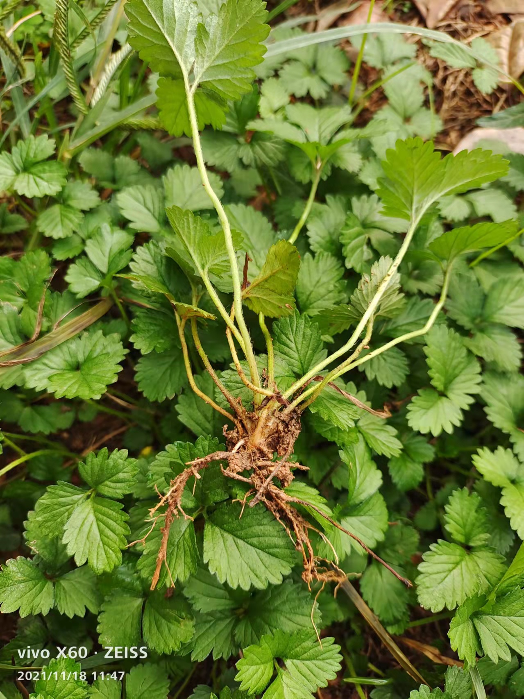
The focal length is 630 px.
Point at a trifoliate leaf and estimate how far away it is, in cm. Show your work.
Location: (432, 176)
Opposite edges: (379, 189), (506, 161)
Apparent size = √((506 - 379)² + (189 - 161)²) = 130 px
Actual size ≈ 3.5 cm
Distance from the camera = focal length · actual size / apparent size = 630 · 3.5 / 130 = 17.0 cm
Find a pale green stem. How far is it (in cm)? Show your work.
Location: (225, 234)
Opposite edges: (184, 78), (259, 385)
Apparent size = √((259 - 184)² + (385 - 78)²) = 316 px
Actual size ≈ 8.3 cm
Distance from the camera = focal length · actual size / apparent size = 630 · 8.3 / 316 = 16.5 cm
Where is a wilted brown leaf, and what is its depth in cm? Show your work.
Location: (430, 652)
Opposite edges: (399, 637), (462, 667)
Apparent size = √((462 - 399)² + (667 - 637)²) = 70 px
Actual size ≈ 2.2 cm
Distance from the camera = focal length · actual size / apparent size = 630 · 2.2 / 70 = 19.8 cm
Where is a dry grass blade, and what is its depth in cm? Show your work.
Location: (381, 631)
Opposite edges: (333, 567), (421, 683)
Apparent size = √((421 - 333)² + (683 - 567)²) = 146 px
Actual size ≈ 4.4 cm
Distance from the camera = focal length · actual size / apparent size = 630 · 4.4 / 146 = 19.0 cm
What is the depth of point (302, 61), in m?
0.230
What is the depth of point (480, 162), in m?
0.164
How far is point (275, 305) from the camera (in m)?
0.168
